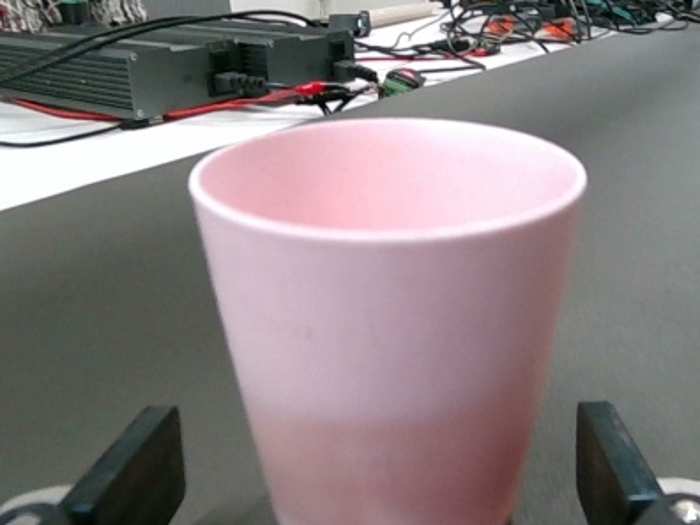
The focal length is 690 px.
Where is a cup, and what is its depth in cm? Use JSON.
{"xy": [388, 255], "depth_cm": 10.0}
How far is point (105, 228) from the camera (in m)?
0.324
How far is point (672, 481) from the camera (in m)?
0.163
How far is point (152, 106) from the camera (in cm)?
55.4
